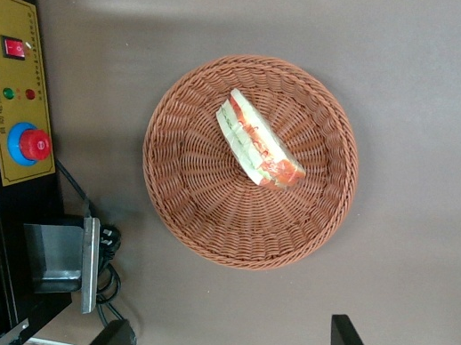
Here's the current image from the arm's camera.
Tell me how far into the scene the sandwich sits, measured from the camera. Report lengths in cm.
About 39.8 centimetres.
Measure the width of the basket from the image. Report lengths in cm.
About 28.9 centimetres.
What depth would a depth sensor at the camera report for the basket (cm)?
About 52.4 centimetres.
